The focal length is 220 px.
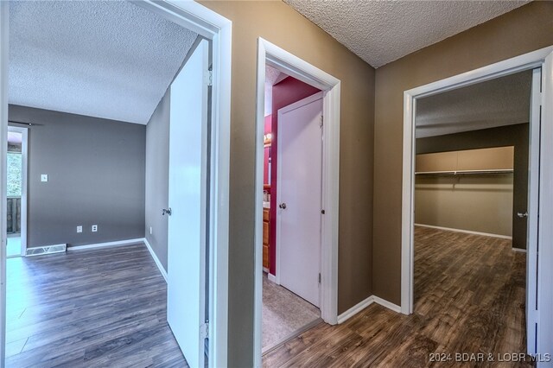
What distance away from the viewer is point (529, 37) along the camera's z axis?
1420 mm

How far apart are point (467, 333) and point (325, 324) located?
1.09 meters

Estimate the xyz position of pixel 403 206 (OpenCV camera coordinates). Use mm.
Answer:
(1145, 199, 1978)

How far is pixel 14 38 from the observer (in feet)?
5.72

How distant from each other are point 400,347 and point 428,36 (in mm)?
2373

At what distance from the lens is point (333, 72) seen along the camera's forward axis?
5.84 ft

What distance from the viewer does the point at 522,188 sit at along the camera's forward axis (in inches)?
158

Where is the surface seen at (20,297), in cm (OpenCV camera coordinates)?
(-257, 114, 220)

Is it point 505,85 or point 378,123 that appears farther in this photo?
point 505,85

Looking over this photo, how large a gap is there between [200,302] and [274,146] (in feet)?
6.03

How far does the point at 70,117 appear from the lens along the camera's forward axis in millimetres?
3762

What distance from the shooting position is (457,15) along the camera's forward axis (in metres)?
1.53

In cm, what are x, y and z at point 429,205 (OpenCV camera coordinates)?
(423, 58, 603)

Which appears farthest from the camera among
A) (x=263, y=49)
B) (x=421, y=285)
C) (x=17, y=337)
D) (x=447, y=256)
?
(x=447, y=256)

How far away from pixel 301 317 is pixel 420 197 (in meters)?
5.86

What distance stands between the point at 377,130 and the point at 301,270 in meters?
1.61

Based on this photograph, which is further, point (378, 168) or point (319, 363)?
point (378, 168)

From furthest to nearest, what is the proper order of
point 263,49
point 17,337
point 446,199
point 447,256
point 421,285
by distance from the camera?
point 446,199 → point 447,256 → point 421,285 → point 17,337 → point 263,49

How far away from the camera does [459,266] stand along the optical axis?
3164 millimetres

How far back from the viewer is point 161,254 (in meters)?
2.89

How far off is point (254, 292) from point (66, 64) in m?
2.82

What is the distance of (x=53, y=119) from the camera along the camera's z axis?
11.9 feet

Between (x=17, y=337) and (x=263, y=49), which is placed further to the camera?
(x=17, y=337)
